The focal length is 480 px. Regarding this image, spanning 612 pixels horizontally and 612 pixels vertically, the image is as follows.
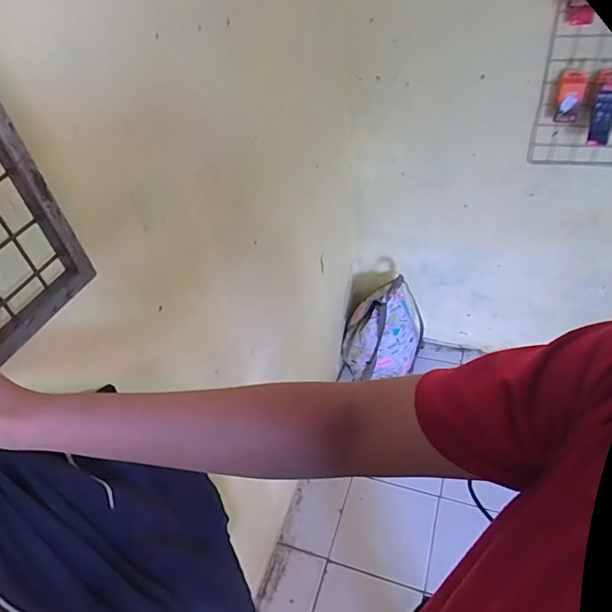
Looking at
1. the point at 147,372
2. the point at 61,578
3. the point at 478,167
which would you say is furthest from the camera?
the point at 478,167

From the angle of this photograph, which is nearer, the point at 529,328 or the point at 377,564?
the point at 377,564

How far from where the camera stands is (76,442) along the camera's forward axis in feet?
1.080

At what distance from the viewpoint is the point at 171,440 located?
0.352 meters

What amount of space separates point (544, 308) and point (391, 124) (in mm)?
897

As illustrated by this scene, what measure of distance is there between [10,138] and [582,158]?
148.0 centimetres

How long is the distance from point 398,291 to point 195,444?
152.4 centimetres

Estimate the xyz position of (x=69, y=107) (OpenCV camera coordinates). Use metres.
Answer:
(-0.279, -0.235, 0.567)

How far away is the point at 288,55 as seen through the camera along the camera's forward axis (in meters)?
1.185

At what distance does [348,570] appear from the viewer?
1452mm

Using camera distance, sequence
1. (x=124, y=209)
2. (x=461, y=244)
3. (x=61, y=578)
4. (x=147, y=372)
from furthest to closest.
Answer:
(x=461, y=244) → (x=147, y=372) → (x=124, y=209) → (x=61, y=578)

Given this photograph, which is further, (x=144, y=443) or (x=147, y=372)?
(x=147, y=372)

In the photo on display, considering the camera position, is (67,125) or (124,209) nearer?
(67,125)

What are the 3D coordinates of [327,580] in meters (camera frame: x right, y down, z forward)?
(0.065, 0.827, 1.441)

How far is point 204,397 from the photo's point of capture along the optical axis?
0.374 m

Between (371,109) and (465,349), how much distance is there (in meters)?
1.062

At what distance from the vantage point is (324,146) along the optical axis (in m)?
1.528

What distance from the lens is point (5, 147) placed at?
433mm

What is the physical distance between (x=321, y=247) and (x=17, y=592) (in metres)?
1.424

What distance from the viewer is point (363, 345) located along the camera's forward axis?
6.163 feet

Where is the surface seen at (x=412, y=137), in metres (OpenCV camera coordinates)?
(0.351, -0.554, 1.575)

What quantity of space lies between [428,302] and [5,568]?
169.1 centimetres

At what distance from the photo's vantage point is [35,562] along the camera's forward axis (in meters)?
0.517
